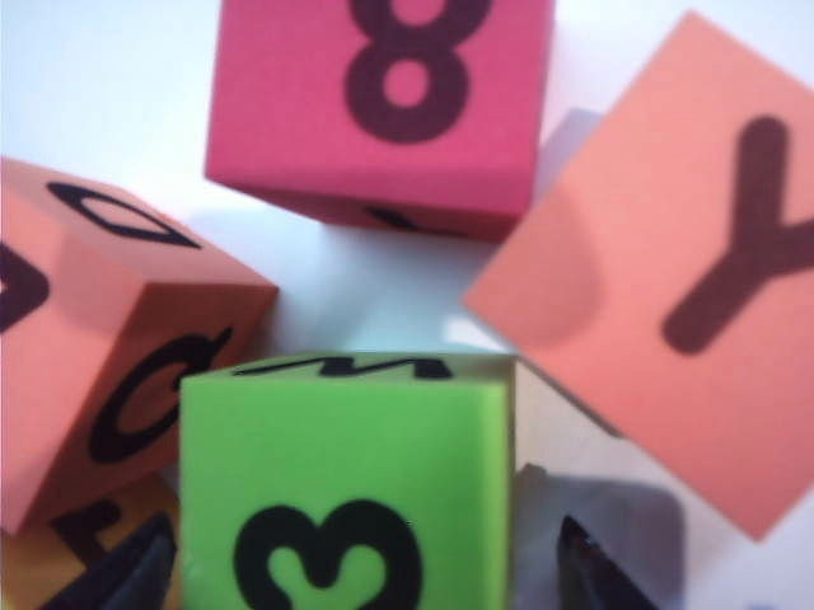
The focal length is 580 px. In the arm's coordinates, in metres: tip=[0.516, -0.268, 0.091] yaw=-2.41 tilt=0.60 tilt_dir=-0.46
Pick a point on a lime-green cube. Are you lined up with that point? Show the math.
Lime-green cube: at (346, 488)
Spot straight below the gripper: (361, 537)
Offset right in the picture ≈ 0.001 m
Offset up in the picture ≈ 0.010 m
Picture right, in the arm's axes = (cos(yaw), sin(yaw)) = (cos(-2.41), sin(-2.41)) = (-0.744, -0.668)
Picture up, in the arm's axes = (-sin(yaw), cos(yaw)) = (0.668, -0.744)
Move = offset right * picture right + offset up * picture up = 0.001 * (-0.744, -0.668) + 0.010 * (0.668, -0.744) = (0.006, -0.008) m
Target = tip + move = (0.516, -0.268) + (0.006, -0.008) = (0.522, -0.276) m
Distance to move = sqrt(0.006^2 + (-0.008)^2) = 0.010 m
Lined up (within 0.02 m)? 0.010 < 0.02, so yes
